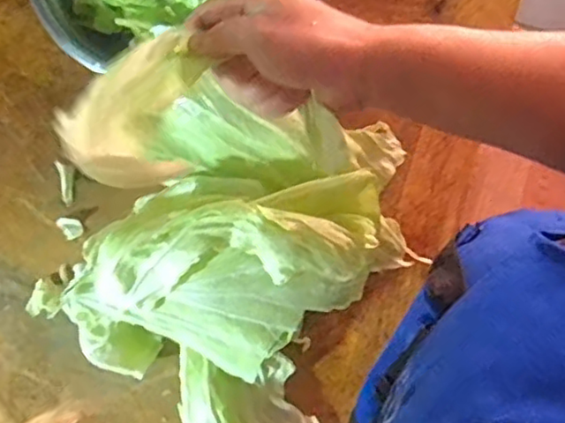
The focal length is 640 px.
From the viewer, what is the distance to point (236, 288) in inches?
18.34

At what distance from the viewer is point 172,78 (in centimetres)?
38.8

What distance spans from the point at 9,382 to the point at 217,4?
0.333m

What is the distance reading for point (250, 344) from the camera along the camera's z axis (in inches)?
18.56

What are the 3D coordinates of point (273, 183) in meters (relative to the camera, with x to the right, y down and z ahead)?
(-0.007, -0.024, 0.513)

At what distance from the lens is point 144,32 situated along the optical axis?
1.624 ft

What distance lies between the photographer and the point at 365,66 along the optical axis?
0.355 m

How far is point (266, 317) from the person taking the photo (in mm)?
470

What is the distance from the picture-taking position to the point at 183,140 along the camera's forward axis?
509mm

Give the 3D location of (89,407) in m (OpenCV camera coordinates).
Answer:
(-0.144, 0.145, 0.510)

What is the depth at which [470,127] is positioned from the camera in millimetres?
367

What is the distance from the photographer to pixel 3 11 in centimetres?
55.0

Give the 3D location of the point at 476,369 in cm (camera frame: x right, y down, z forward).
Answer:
(7.6, 6.1, 25.5)

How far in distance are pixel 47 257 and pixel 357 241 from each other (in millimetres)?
251

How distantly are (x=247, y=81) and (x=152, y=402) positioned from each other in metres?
0.268

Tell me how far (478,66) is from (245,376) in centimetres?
27.6

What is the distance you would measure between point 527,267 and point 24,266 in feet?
1.311
